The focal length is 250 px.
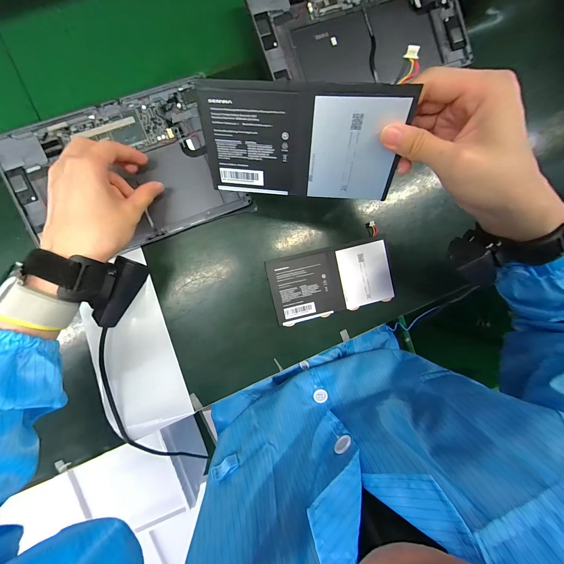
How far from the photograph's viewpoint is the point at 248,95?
7.79 inches

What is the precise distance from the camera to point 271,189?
0.252m

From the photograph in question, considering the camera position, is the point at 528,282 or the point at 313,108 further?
the point at 528,282

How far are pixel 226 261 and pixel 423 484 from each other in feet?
0.936

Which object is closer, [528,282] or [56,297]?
[56,297]

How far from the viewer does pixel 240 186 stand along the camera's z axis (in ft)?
0.840

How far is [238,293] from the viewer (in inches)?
13.11

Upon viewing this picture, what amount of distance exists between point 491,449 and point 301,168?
29.8 cm

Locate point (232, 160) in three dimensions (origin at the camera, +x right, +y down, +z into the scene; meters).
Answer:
(-0.047, -0.115, 0.237)

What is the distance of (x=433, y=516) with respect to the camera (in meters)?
0.169

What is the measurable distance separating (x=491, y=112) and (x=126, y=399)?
442mm

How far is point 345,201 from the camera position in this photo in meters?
0.339

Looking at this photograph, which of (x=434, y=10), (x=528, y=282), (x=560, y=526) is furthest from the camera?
(x=434, y=10)

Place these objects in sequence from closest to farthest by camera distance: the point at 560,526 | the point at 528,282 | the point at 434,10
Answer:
the point at 560,526
the point at 528,282
the point at 434,10

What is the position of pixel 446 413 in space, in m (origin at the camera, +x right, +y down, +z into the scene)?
(0.168, 0.134, 0.257)

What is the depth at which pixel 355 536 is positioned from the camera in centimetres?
17.0

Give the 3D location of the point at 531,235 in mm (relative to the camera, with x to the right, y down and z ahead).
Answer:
(205, -38, 206)

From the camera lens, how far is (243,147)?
227 mm

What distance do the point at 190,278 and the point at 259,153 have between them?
0.583 feet

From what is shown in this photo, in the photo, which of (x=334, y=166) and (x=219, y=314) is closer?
(x=334, y=166)

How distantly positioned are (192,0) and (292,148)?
0.285 metres

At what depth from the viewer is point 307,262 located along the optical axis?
342mm

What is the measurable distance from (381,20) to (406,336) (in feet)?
1.646
